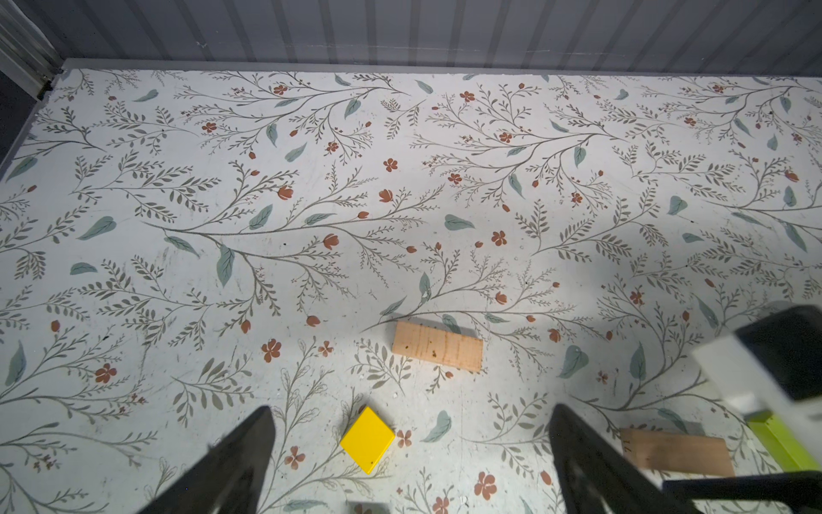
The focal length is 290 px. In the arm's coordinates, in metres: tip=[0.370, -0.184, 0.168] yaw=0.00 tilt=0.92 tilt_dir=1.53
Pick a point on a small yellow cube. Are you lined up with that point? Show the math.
Small yellow cube: at (366, 441)
Where the gripper would land if it went straight down: (398, 415)
Offset right in the picture ≈ -0.024 m
Offset up in the picture ≈ -0.016 m
Picture right, in the arm's axes = (cos(yaw), sin(yaw)) = (cos(0.00), sin(0.00)) = (1.000, 0.000)
Picture up, in the arm's axes = (-sin(yaw), cos(yaw)) = (0.000, 1.000)
Move = offset right × picture right + offset up × picture up = -0.024 × (1.000, 0.000) + (-0.016) × (0.000, 1.000) = (-0.024, -0.016) m
Goal = tip + move = (0.370, -0.184) + (-0.024, -0.016) = (0.346, -0.200) m
Distance to move = √((-0.024)² + (-0.016)²) = 0.029 m
Lined up (within 0.02 m)? 0.029 ≥ 0.02, so no
